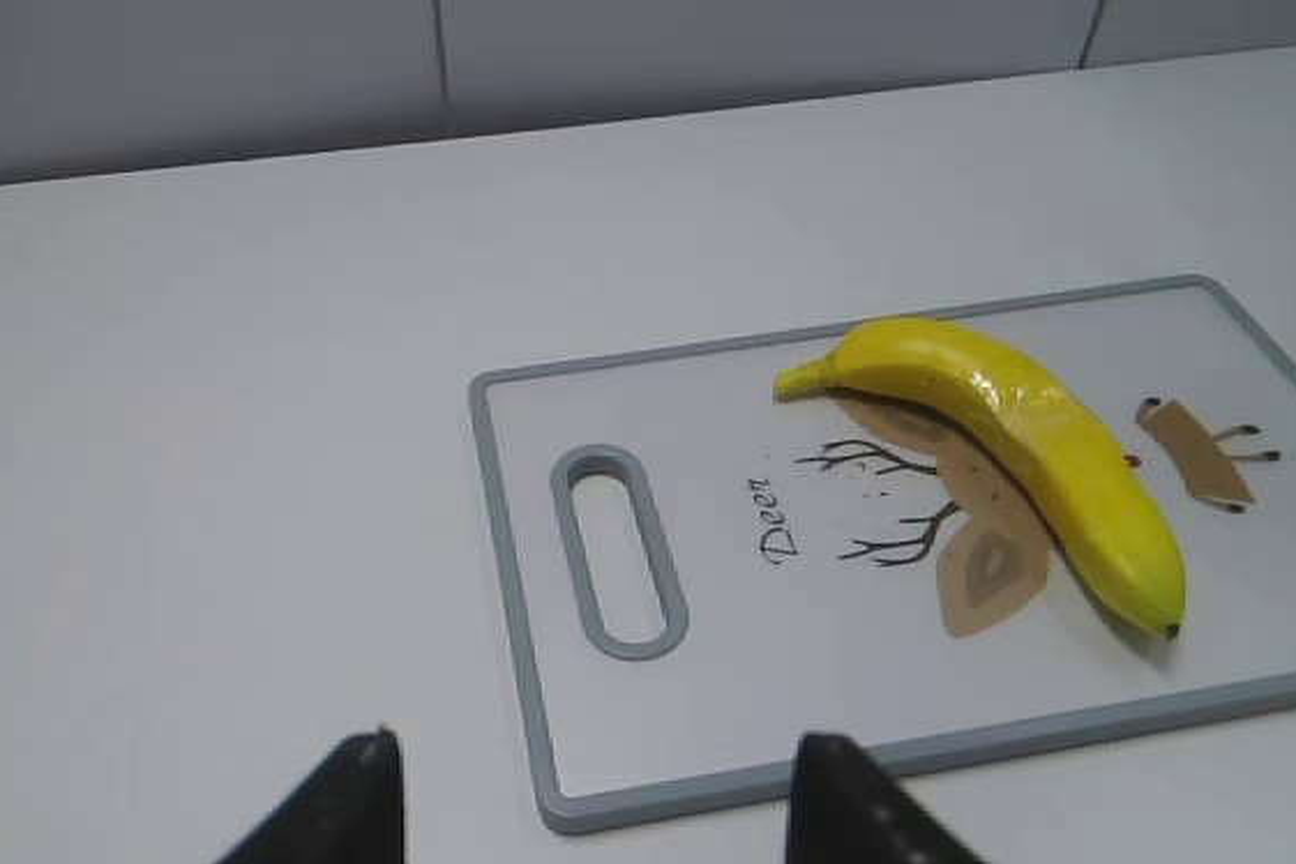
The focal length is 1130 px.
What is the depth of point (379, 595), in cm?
44.3
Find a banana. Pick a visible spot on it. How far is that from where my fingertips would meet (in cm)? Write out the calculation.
Where the fingertips would meet: pixel (594, 824), depth ≈ 12.0 cm
Banana: pixel (953, 369), depth ≈ 46.7 cm
Ahead = object depth - fingertip depth = 46.7 - 12.0 = 34.7 cm
Right of the fingertips ≈ 15.4 cm
Down from the fingertips ≈ -9.4 cm
Distance = √(ahead² + right² + down²) = √(34.7² + 15.4² + (-9.4)²) = 39.1 cm
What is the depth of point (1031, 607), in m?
0.42
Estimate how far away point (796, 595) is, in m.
0.43
